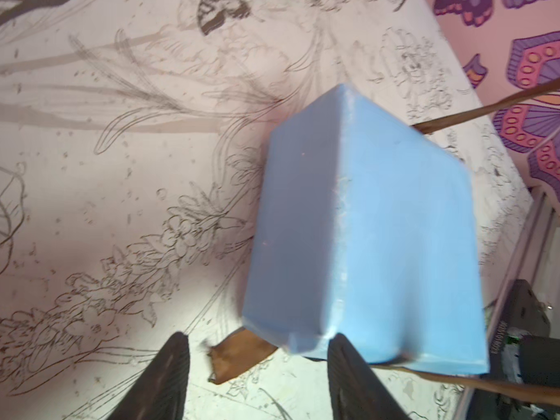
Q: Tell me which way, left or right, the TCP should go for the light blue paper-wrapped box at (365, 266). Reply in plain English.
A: Compared with the jaws, the light blue paper-wrapped box is off to the right.
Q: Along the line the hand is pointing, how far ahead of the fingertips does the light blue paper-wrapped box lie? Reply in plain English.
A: Moving straight along its axis, the tool tip reaches the level of the light blue paper-wrapped box after 3.5 centimetres.
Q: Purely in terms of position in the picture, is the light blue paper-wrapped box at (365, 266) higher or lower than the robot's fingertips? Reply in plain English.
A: In the picture, the light blue paper-wrapped box at (365, 266) appears higher than the robot's fingertips.
